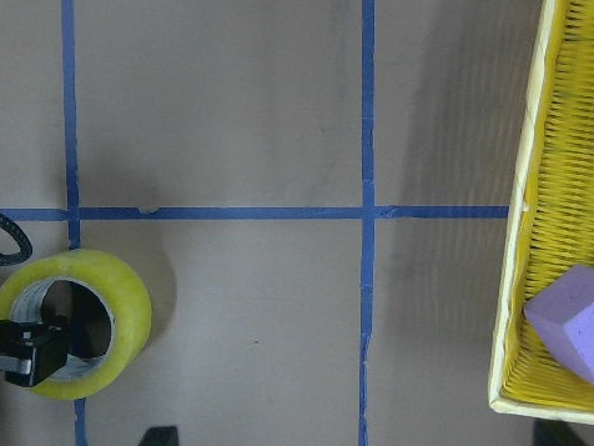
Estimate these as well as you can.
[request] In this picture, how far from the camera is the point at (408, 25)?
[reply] approximately 461 millimetres
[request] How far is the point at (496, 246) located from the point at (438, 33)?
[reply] approximately 179 millimetres
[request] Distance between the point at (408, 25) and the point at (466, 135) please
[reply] approximately 99 millimetres
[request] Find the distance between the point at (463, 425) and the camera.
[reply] approximately 486 millimetres
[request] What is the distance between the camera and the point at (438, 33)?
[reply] approximately 460 millimetres
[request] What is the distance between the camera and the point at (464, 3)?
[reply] approximately 458 millimetres
